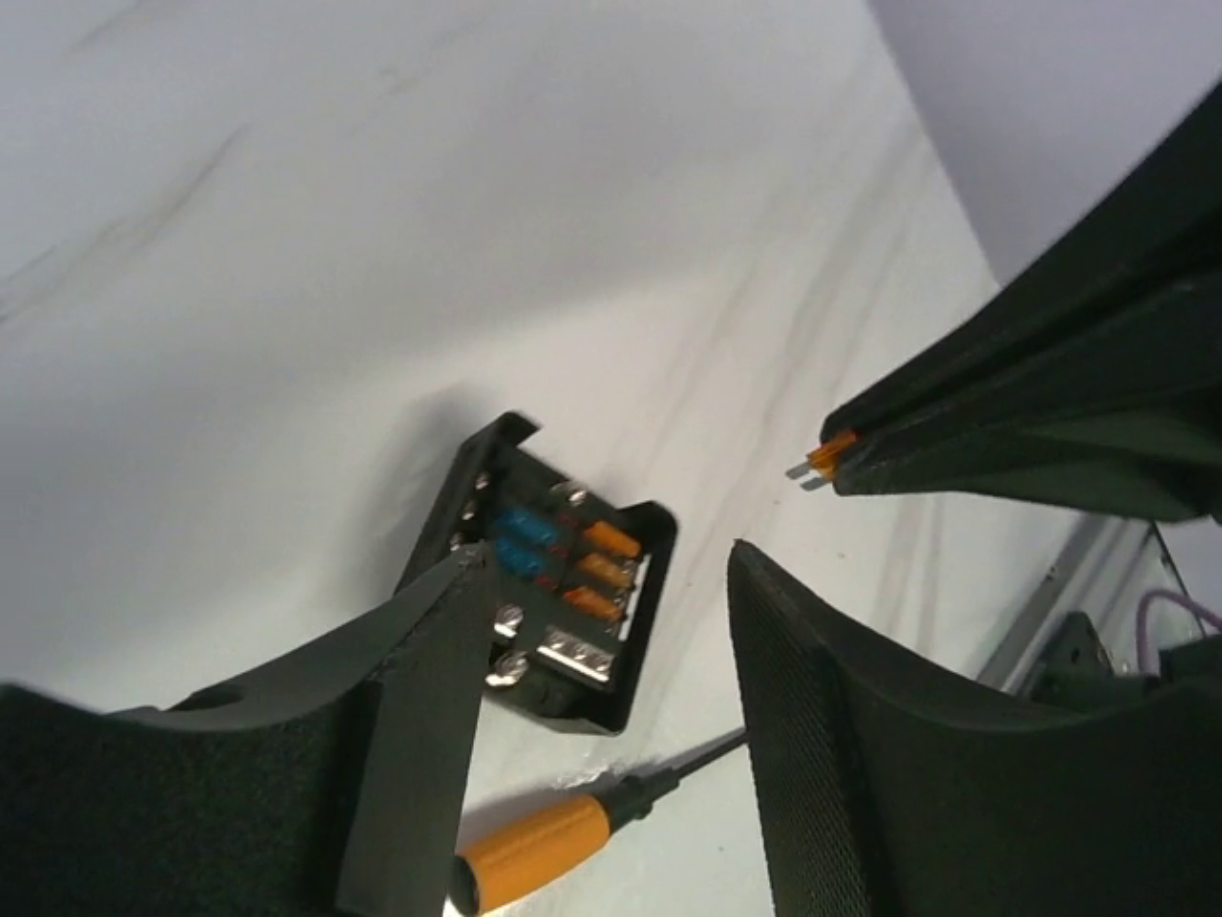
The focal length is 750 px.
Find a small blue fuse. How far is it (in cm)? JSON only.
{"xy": [524, 524], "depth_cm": 25.7}
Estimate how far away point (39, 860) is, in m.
0.039
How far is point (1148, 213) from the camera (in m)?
0.125
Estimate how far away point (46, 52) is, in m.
0.234
